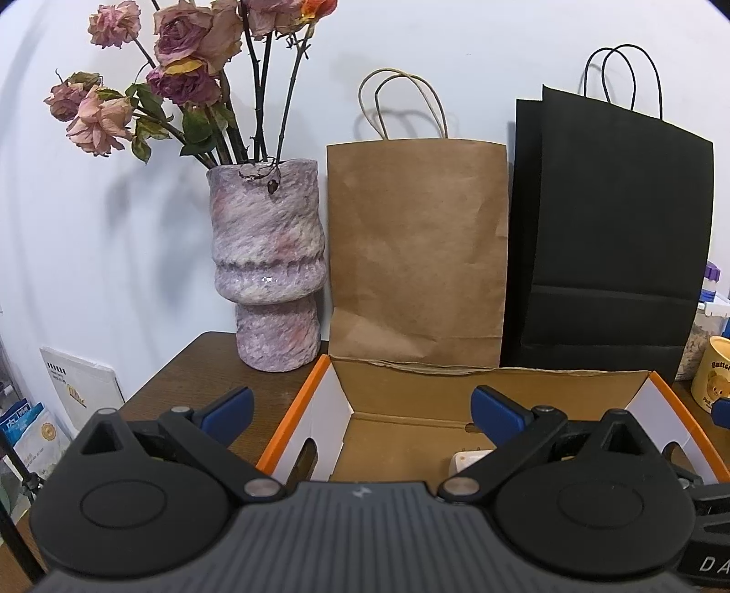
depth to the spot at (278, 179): 305 mm
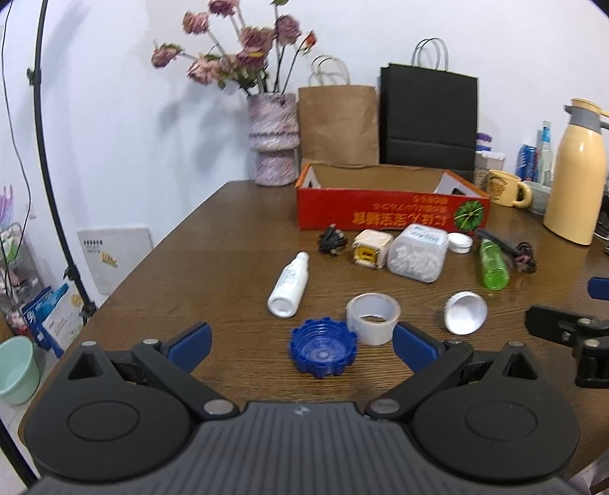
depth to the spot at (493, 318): 251 mm
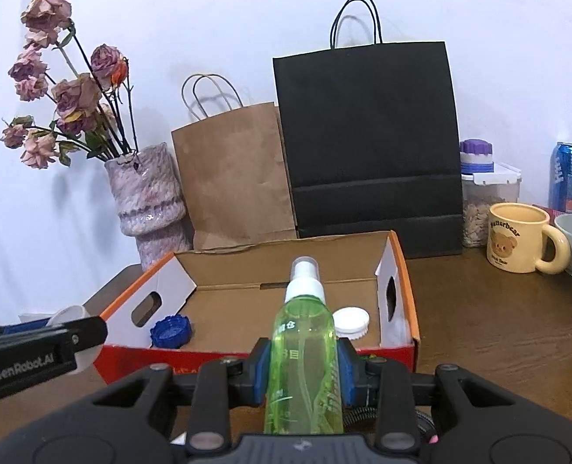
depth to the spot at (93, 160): 664 mm
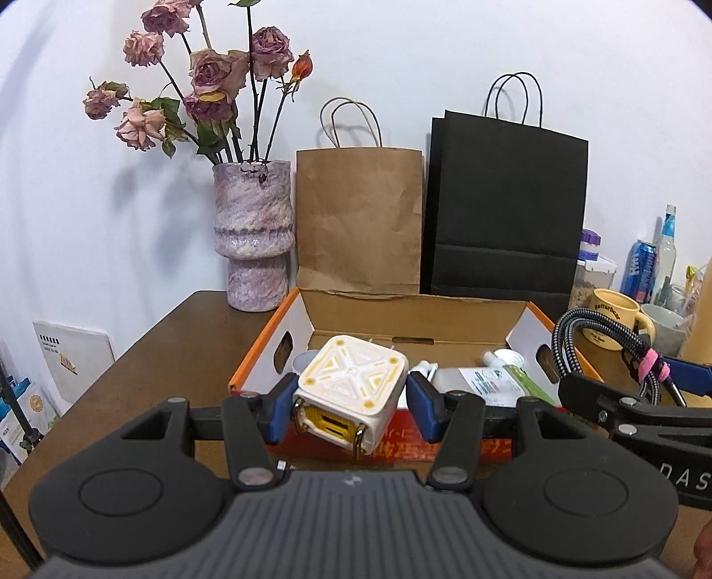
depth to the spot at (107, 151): 543 mm
